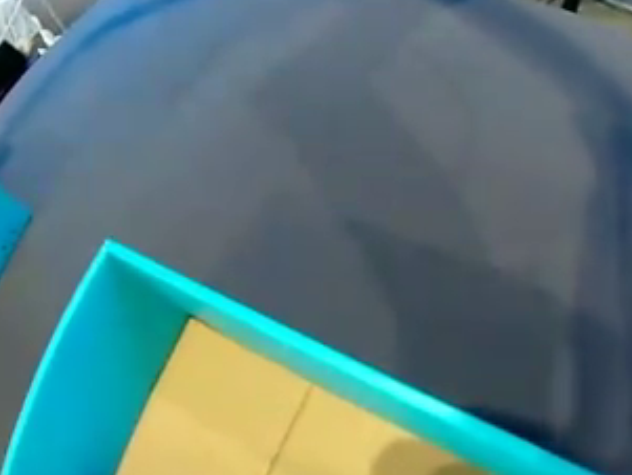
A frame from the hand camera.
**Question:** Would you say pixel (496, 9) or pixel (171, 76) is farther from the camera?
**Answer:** That's pixel (171, 76).

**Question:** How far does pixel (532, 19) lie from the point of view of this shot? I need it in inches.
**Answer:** I'd estimate 22 inches.

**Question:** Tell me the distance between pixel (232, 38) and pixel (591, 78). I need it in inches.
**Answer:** About 21 inches, straight-line.

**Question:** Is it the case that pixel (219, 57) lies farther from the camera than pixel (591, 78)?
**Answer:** yes

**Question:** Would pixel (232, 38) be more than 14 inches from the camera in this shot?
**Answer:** yes

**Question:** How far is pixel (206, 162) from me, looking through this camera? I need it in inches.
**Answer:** I'd say 21 inches.

